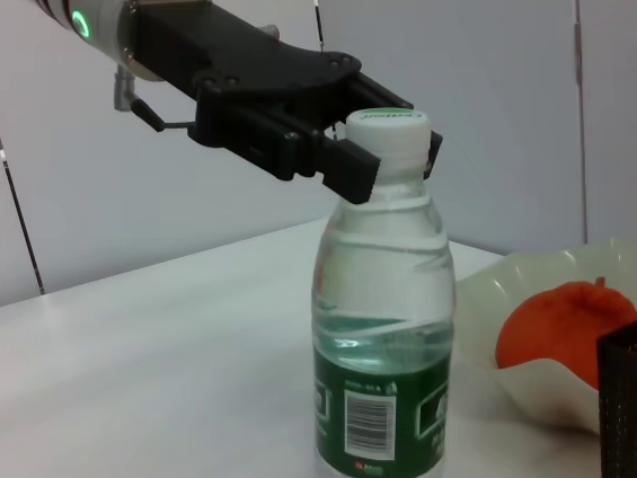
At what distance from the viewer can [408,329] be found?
0.288 meters

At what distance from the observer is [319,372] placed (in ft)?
1.025

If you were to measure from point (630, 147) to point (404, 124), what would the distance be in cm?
32.2

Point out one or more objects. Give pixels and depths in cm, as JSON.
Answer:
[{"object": "bottle", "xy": [383, 364], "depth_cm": 29.1}, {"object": "orange", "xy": [556, 332], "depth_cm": 37.9}]

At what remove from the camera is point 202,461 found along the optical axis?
40.7cm

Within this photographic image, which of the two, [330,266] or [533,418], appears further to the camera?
[533,418]

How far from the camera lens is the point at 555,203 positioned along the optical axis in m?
0.604

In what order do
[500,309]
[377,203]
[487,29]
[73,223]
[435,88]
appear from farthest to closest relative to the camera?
[73,223]
[435,88]
[487,29]
[500,309]
[377,203]

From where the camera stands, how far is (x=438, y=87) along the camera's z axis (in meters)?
0.700

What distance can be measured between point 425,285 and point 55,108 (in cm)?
61.2

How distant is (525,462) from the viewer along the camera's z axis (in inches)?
14.29

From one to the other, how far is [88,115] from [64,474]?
1.572ft

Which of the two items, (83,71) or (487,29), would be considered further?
(83,71)

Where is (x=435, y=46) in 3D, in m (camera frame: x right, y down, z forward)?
(0.116, -0.191, 0.687)

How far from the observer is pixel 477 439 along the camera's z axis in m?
0.389

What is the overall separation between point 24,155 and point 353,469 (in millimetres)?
606

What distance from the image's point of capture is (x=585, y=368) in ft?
1.196

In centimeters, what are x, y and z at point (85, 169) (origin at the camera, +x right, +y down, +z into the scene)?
(-27.1, -8.1, 79.7)
